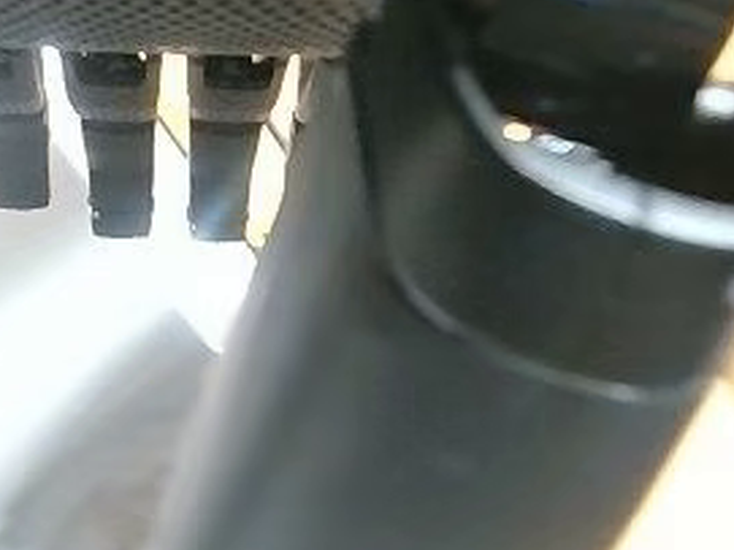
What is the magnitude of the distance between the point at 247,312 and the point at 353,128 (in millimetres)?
21

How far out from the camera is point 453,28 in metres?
0.058

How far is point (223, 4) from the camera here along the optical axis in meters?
0.070

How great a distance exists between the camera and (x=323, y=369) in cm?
6.9

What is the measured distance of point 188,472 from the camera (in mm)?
89

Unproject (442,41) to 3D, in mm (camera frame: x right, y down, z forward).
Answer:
(5, -16, 59)

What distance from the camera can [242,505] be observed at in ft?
0.266

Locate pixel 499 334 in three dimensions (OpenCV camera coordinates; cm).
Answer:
(0.9, 0.4, 6.2)

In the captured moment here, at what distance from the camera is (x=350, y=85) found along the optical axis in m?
0.064

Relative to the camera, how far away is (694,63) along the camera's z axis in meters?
0.062

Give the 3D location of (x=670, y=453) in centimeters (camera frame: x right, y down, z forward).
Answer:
(2.4, 1.5, 7.3)

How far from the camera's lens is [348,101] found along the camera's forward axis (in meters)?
0.064

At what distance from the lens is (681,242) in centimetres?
5.9
